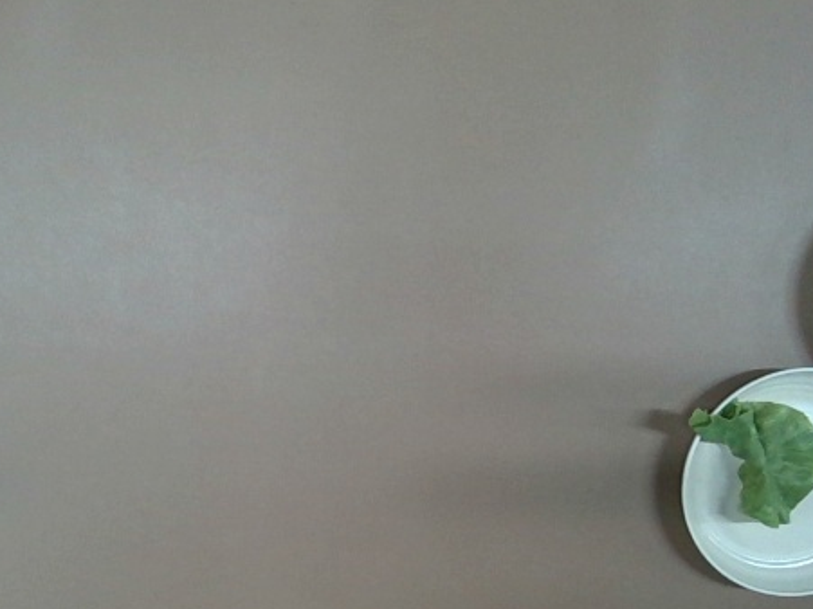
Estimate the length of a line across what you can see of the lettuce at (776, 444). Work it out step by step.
Real size ≈ 7.0 cm
Opposite edges: (739, 468), (811, 423)
Size in pixels = √((811 - 739)² + (468 - 423)²) = 85 px
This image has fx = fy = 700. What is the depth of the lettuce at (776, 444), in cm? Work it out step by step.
Depth = focal length × real size / size in pixels = 700 × 7.0 / 85 = 57.6 cm
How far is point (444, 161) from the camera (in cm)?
58.2
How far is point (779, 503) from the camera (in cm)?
59.4
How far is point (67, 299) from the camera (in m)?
0.604
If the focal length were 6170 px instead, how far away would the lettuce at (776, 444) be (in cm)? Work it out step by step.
Depth = focal length × real size / size in pixels = 6170 × 7.0 / 85 = 508.1 cm
